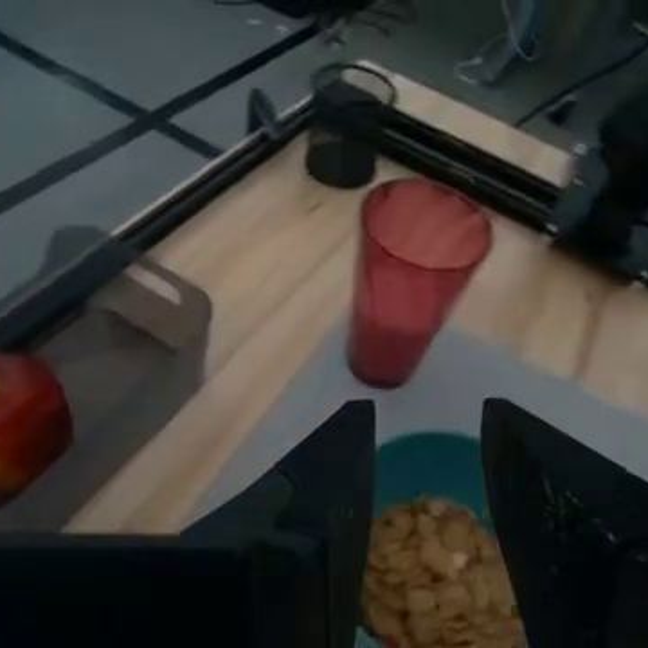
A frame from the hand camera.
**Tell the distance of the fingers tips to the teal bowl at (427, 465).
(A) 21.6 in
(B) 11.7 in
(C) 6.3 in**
B

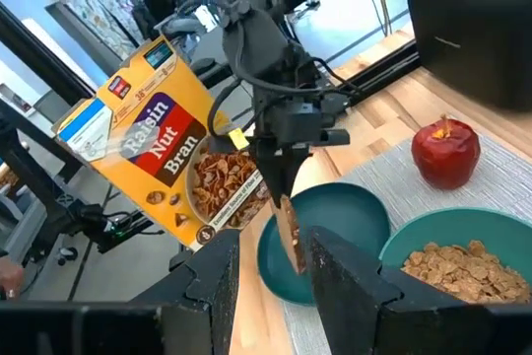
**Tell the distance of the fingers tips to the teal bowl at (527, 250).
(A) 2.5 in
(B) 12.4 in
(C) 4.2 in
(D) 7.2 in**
B

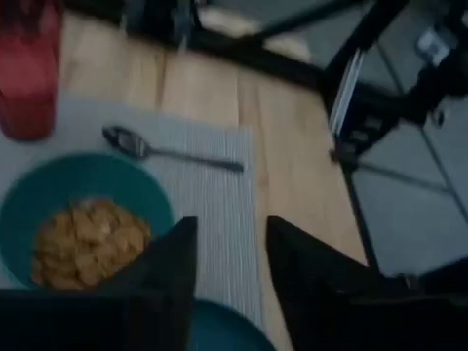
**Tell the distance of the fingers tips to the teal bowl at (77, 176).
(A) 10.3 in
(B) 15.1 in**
A

